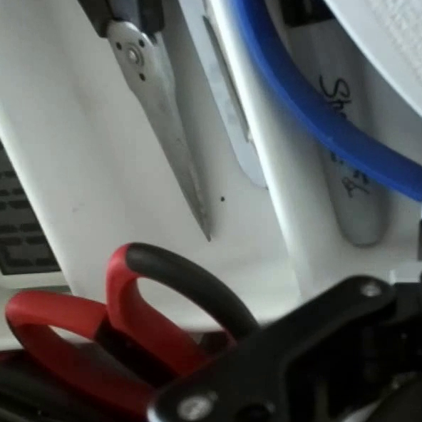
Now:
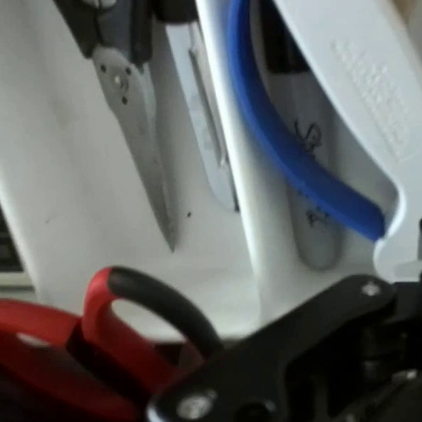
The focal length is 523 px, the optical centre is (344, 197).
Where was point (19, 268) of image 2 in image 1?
[57, 266]
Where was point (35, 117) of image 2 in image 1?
[56, 102]
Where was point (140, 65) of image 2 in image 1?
[153, 36]
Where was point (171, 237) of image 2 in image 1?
[205, 224]
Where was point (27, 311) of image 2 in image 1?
[55, 301]
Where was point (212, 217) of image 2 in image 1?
[245, 198]
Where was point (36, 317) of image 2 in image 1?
[64, 308]
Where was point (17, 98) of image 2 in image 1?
[36, 82]
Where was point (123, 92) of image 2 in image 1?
[140, 67]
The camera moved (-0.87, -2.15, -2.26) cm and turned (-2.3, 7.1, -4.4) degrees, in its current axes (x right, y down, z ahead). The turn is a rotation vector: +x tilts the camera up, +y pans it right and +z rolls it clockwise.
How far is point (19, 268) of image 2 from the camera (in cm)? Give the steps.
In image 1: (57, 266)
Lens distortion: small
With the camera's turn undone = (57, 266) rotated by (2.3, -7.1, 4.4) degrees = (-37, 223)
Parallax in x = -37 − 19 = -56 px
Pixels from centre = -37 − 344 = -381 px
Depth = (focal length × move right − pixels from centre × move ahead) ÷ parallax = (523 × (-0.87) − (-381) × (-2.26)) ÷ (-56) = (-455.01 − 861.06) ÷ (-56) = -1316.07 ÷ (-56) = 23.5 cm
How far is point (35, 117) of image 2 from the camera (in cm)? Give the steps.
In image 1: (56, 102)
Lens distortion: small
With the camera's turn undone = (56, 102) rotated by (2.3, -7.1, 4.4) degrees = (-28, 45)
Parallax in y = 45 − 117 = -72 px
Pixels from centre = 45 − 197 = -152 px
Depth = (focal length × move down − pixels from centre × move ahead) ÷ parallax = (523 × (-2.15) − (-152) × (-2.26)) ÷ (-72) = (-1124.45 − 343.52) ÷ (-72) = -1467.97 ÷ (-72) = 20.4 cm
